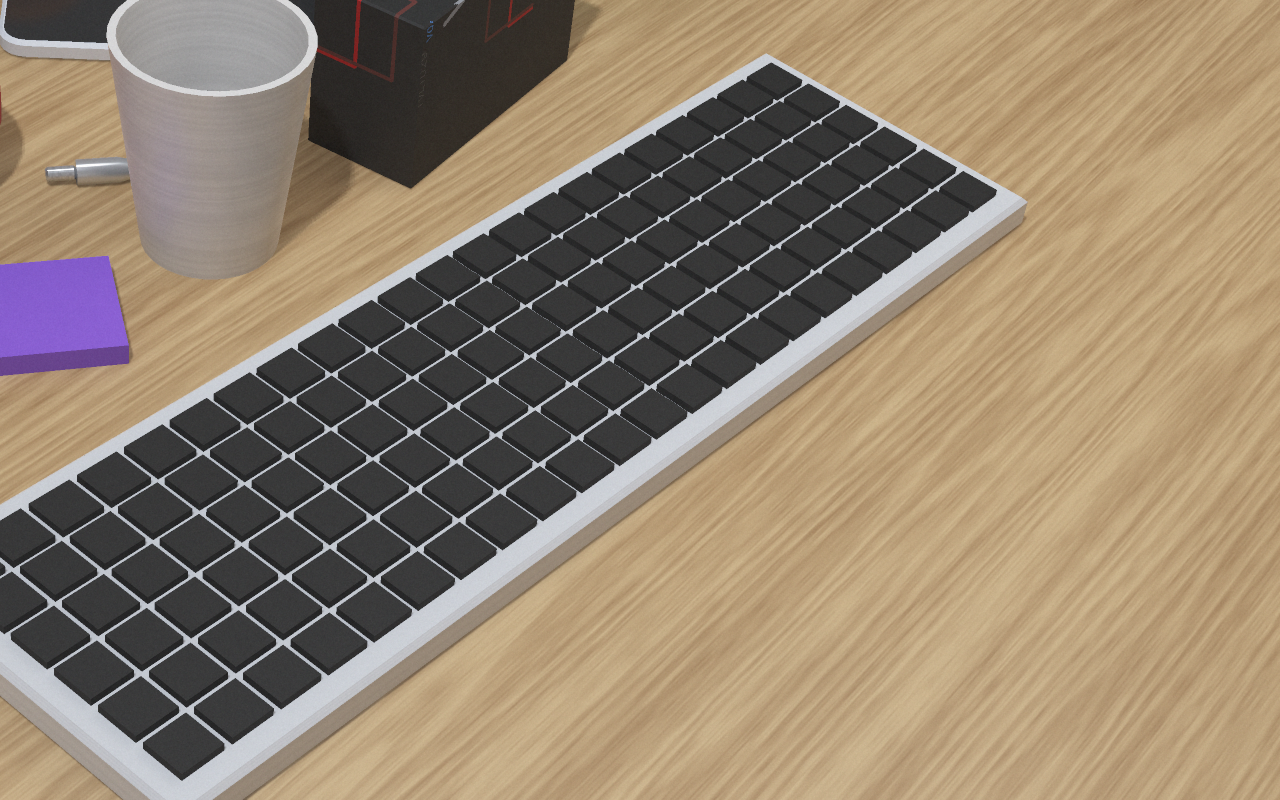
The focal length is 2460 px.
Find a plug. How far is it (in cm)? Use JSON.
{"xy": [91, 171], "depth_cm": 89.7}
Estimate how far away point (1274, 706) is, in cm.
78.3
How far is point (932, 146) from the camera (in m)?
0.99
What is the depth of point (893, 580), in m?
0.80
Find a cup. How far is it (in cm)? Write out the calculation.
Position in the image: (211, 140)
Opposite edges: (124, 140), (298, 140)
Apparent size = 298 − 124 = 174 px
Actual size ≈ 5.9 cm
Distance = focal length × actual size / apparent size = 2460 × 5.9 / 174 = 83.4 cm
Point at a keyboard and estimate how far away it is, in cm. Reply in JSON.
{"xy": [460, 431], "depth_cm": 80.5}
